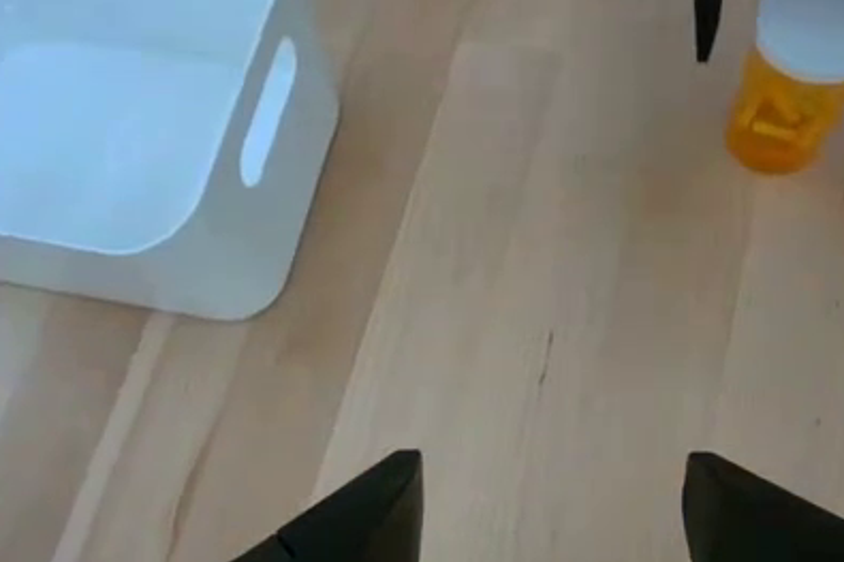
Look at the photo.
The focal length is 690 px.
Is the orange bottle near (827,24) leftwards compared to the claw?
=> No.
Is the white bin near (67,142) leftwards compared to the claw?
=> Yes.
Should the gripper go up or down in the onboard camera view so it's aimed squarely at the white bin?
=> up
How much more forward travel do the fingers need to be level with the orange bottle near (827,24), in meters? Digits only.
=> 0.157
